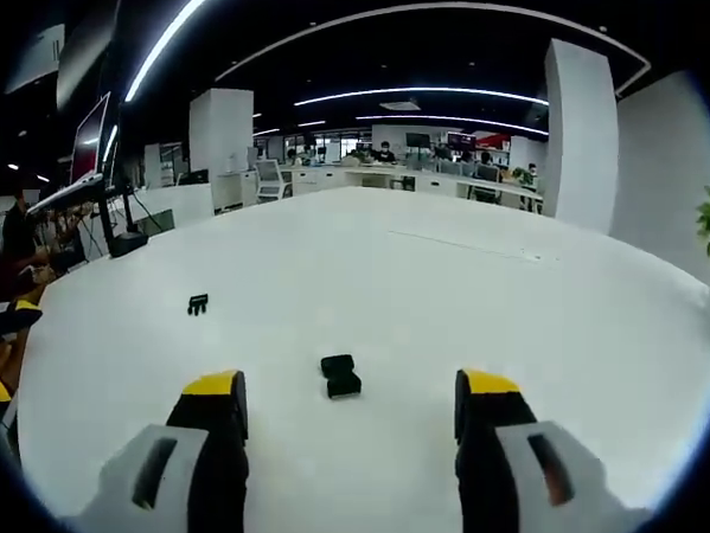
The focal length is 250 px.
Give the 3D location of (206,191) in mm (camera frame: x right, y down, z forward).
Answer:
(-1250, -639, 1777)

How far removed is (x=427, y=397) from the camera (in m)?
0.128

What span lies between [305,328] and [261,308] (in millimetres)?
52

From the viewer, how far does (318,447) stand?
0.100 meters

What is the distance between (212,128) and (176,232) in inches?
180.06

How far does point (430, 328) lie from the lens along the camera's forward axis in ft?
0.615

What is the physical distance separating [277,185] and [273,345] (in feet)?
10.671

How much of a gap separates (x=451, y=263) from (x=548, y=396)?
0.213 m

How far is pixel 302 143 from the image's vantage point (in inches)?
203.92

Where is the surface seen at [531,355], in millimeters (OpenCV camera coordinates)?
(136, 69, 148)

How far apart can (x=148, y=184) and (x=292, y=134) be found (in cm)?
346.5

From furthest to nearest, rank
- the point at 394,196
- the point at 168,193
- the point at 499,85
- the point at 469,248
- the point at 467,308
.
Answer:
the point at 499,85 → the point at 168,193 → the point at 394,196 → the point at 469,248 → the point at 467,308

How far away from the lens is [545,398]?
0.112 m

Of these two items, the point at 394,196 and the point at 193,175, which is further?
the point at 193,175

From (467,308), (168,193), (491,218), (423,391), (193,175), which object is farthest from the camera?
(193,175)

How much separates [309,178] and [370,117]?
3160 mm

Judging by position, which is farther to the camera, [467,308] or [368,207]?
[368,207]

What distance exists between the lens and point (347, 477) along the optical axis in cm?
8.5

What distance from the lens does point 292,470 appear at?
8.6cm

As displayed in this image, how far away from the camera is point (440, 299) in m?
0.228

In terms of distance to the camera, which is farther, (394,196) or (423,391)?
(394,196)

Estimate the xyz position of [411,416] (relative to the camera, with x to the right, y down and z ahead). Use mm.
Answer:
(31, 82, 117)

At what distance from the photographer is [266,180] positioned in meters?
3.166
